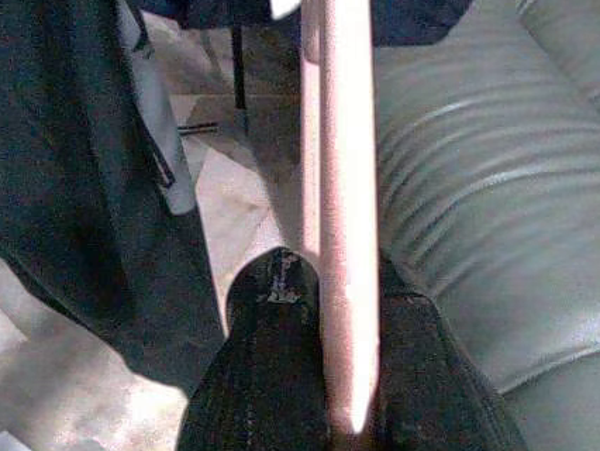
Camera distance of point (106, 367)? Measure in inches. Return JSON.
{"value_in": 30.3}

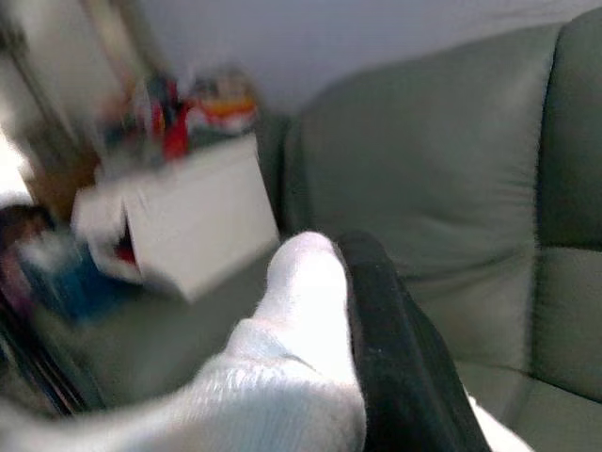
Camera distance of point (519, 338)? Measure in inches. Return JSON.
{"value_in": 25.8}

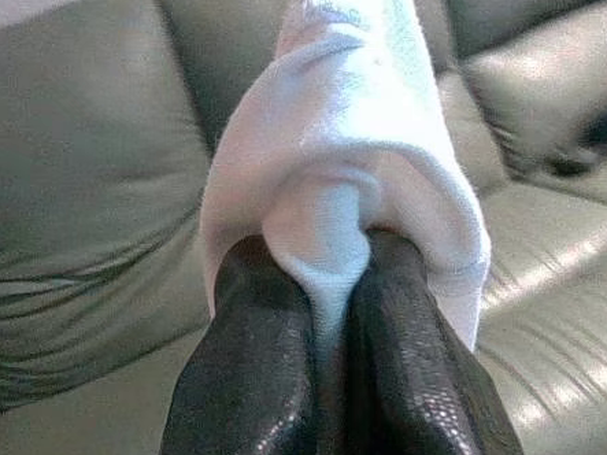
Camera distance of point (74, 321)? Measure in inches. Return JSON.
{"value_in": 32.9}

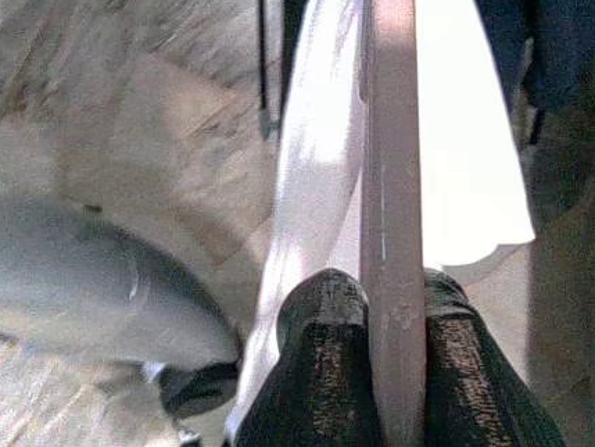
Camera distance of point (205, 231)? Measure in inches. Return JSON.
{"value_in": 40.3}

